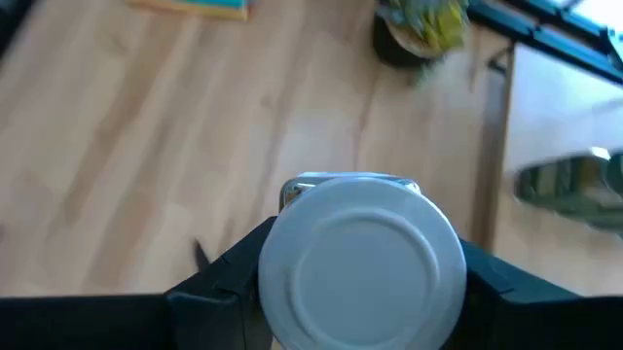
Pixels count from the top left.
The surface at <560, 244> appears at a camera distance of 35.5 centimeters.
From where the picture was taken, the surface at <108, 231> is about 29.3 centimeters away.
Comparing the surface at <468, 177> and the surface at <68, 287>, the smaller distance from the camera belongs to the surface at <68, 287>.
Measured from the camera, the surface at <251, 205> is 32.8 centimeters away.
